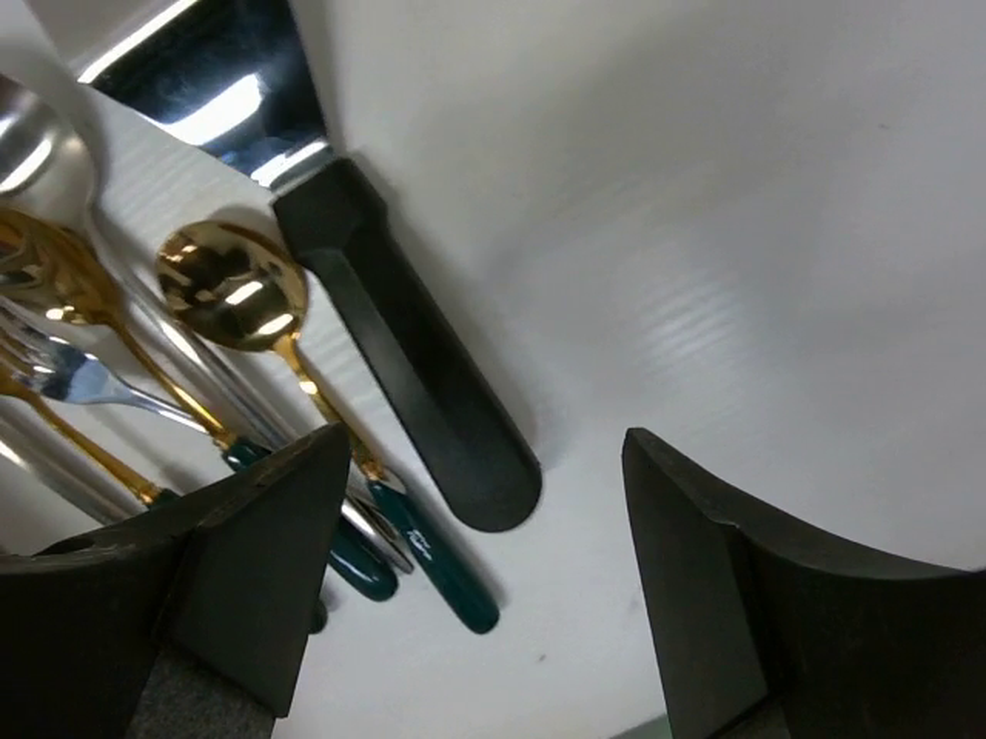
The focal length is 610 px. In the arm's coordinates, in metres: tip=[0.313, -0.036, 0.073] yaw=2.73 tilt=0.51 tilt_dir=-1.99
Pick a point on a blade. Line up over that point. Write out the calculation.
Blade: pixel (213, 70)
Spot straight below the gripper: (489, 370)
Gap right in the picture ≈ -0.072 m
Gap up in the picture ≈ 0.088 m
Picture right, in the arm's axes = (cos(yaw), sin(yaw)) = (cos(2.73), sin(2.73)) = (-0.916, 0.400)
Picture up, in the arm's axes = (-sin(yaw), cos(yaw)) = (-0.400, -0.916)
Move = gap right * picture right + gap up * picture up = -0.072 * (-0.916, 0.400) + 0.088 * (-0.400, -0.916) = (0.031, -0.109) m
Target = tip + move = (0.313, -0.036) + (0.031, -0.109) = (0.344, -0.145) m
Distance to move = sqrt(0.031^2 + (-0.109)^2) = 0.113 m
Already lined up (within 0.02 m)? 0.113 >= 0.02, so no
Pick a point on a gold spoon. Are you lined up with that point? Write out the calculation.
Gold spoon: pixel (234, 288)
Spot straight below the gripper: (489, 370)
Gap right in the picture ≈ -0.075 m
Gap up in the picture ≈ 0.029 m
Picture right, in the arm's axes = (cos(yaw), sin(yaw)) = (cos(2.73), sin(2.73)) = (-0.916, 0.400)
Picture up, in the arm's axes = (-sin(yaw), cos(yaw)) = (-0.400, -0.916)
Move = gap right * picture right + gap up * picture up = -0.075 * (-0.916, 0.400) + 0.029 * (-0.400, -0.916) = (0.057, -0.057) m
Target = tip + move = (0.313, -0.036) + (0.057, -0.057) = (0.370, -0.093) m
Distance to move = sqrt(0.057^2 + (-0.057)^2) = 0.081 m
Lined up (within 0.02 m)? 0.081 >= 0.02, so no
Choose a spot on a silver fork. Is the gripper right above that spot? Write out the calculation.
Silver fork: pixel (63, 373)
Spot straight below the gripper: (489, 370)
Gap right in the picture ≈ -0.138 m
Gap up in the picture ≈ 0.000 m
Picture right, in the arm's axes = (cos(yaw), sin(yaw)) = (cos(2.73), sin(2.73)) = (-0.916, 0.400)
Picture up, in the arm's axes = (-sin(yaw), cos(yaw)) = (-0.400, -0.916)
Move = gap right * picture right + gap up * picture up = -0.138 * (-0.916, 0.400) + 0.000 * (-0.400, -0.916) = (0.126, -0.055) m
Target = tip + move = (0.313, -0.036) + (0.126, -0.055) = (0.439, -0.091) m
Distance to move = sqrt(0.126^2 + (-0.055)^2) = 0.137 m
Lined up (within 0.02 m)? 0.137 >= 0.02, so no
